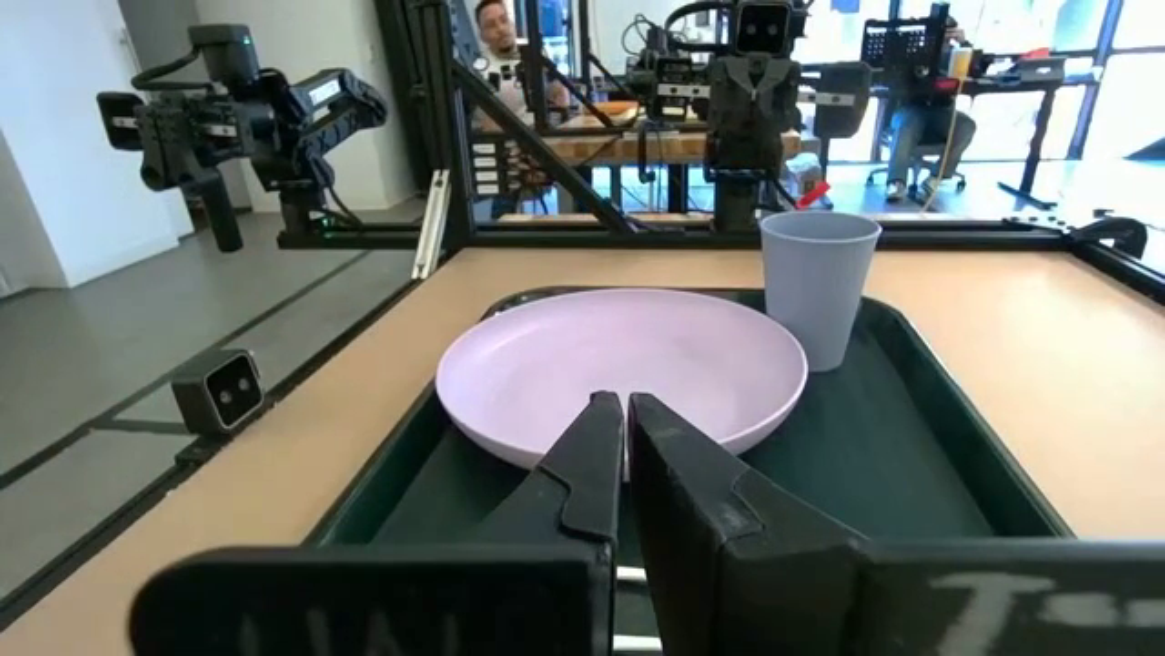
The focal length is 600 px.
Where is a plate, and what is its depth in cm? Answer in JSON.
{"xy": [678, 345], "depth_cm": 46.9}
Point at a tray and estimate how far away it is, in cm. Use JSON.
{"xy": [883, 449], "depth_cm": 35.9}
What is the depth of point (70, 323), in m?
2.937
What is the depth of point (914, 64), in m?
3.994
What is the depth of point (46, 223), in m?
3.297
